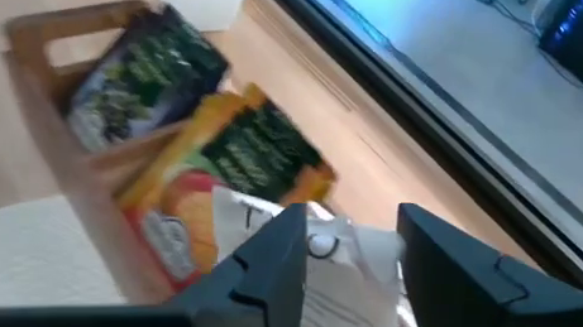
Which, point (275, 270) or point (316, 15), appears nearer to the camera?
point (275, 270)

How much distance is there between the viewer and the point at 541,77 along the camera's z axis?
7.248 ft

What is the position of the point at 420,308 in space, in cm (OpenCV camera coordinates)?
(2.8, 3.1, 8.8)

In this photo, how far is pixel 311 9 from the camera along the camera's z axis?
14.80 inches

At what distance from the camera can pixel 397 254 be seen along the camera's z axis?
0.314ft

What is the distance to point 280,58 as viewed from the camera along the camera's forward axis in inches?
13.29

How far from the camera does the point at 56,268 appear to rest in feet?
0.634

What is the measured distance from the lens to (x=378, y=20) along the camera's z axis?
2298mm

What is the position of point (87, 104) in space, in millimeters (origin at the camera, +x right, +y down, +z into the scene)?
(-104, -31, 216)

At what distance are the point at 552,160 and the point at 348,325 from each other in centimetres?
201.4

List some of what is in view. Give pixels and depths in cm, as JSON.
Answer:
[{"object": "white sachet", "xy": [343, 287], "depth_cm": 9.8}]

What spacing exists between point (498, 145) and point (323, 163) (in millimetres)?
1818

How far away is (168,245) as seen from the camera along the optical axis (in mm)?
172

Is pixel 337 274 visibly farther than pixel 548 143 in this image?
No

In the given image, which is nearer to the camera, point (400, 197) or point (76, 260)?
point (76, 260)

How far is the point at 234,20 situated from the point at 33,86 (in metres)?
0.177

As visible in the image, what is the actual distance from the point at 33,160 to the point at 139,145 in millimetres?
88

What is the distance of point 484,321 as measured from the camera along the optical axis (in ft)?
0.200
